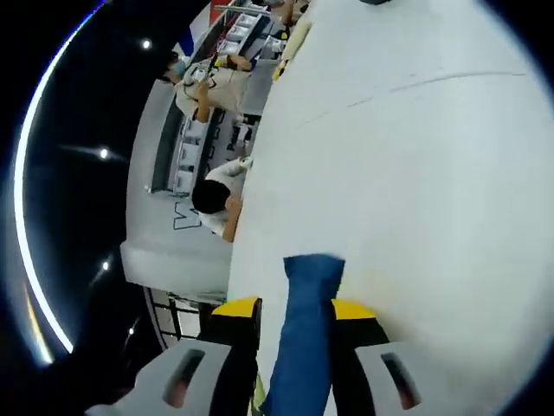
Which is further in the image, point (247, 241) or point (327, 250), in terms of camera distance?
point (247, 241)

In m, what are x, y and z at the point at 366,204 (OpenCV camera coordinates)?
(0.053, -0.008, 0.114)

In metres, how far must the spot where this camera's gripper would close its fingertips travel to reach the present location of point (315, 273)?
0.017

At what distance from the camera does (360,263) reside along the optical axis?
110mm

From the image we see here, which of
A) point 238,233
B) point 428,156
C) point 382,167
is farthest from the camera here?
point 238,233

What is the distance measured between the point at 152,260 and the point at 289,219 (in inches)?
124.36

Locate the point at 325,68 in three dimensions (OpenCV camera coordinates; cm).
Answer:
(5.9, -23.0, 21.1)

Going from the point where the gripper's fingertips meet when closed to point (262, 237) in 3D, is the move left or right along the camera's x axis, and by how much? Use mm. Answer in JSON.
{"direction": "left", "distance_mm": 63}

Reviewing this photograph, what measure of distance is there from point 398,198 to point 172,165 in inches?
113.50

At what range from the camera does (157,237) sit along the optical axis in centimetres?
240.0

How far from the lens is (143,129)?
1.999 metres

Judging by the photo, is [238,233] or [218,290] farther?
[218,290]

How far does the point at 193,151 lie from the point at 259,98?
1257mm

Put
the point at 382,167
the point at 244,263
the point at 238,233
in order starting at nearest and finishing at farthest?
the point at 382,167 → the point at 244,263 → the point at 238,233

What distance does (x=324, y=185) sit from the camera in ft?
0.571

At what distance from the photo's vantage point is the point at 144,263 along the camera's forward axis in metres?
2.326

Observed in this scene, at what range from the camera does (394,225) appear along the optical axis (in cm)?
8.9

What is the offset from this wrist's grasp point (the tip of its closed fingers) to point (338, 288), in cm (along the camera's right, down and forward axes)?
(2.7, -0.2, -0.3)

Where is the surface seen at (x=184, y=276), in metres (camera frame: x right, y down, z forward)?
(-1.694, 0.984, 2.573)

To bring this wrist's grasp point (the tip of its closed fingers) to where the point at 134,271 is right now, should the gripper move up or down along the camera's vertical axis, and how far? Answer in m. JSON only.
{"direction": "down", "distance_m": 0.920}

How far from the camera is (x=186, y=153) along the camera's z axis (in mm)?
1781

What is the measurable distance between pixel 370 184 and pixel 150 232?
320.4 cm

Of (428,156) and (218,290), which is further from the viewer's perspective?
(218,290)

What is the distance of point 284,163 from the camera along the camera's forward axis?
32.3cm

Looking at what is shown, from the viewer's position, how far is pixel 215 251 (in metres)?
2.705

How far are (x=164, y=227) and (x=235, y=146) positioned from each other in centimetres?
166.8

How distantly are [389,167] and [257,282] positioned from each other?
13.81 inches
